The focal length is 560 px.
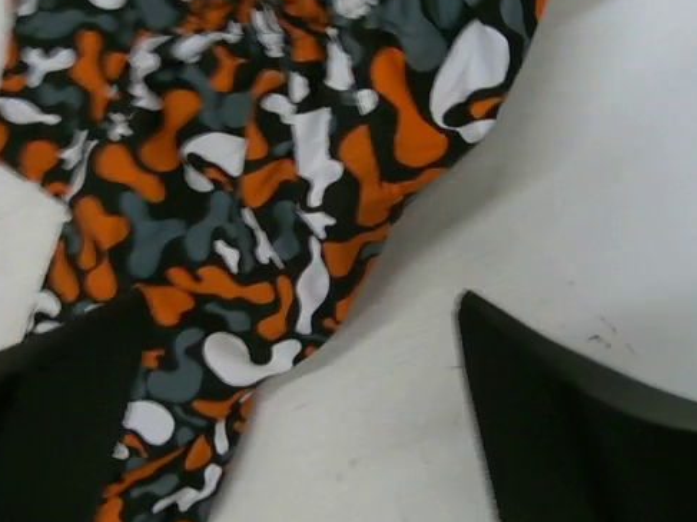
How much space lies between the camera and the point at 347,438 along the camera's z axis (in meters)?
0.397

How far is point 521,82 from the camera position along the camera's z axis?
13.76 inches

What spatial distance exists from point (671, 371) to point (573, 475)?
1.060 feet

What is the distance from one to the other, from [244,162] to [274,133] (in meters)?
0.026

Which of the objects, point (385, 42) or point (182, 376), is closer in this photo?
point (385, 42)

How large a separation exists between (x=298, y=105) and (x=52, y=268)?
0.231 m

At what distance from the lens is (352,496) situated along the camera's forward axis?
40.2cm

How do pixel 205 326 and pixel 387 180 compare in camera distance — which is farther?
pixel 205 326

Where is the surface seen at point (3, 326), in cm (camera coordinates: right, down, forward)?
(-26.8, 5.1, 43.1)

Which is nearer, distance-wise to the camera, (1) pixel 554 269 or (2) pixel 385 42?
(2) pixel 385 42

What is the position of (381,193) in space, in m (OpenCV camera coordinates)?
(0.015, -0.032, 0.267)

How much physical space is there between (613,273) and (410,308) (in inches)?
4.99

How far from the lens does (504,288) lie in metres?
0.367

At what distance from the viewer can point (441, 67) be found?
0.245m

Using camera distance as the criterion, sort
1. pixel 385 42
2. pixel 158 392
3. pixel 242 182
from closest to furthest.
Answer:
pixel 385 42 < pixel 242 182 < pixel 158 392

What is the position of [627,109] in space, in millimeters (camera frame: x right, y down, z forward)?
(168, -92, 343)

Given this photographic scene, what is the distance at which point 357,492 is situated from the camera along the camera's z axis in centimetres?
40.1

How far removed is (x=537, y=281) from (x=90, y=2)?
36.1cm

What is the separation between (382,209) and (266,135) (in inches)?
3.03

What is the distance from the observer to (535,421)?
0.098 m

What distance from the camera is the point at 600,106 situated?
13.58 inches

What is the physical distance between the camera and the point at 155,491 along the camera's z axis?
0.400 metres

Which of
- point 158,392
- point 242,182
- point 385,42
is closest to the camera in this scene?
point 385,42
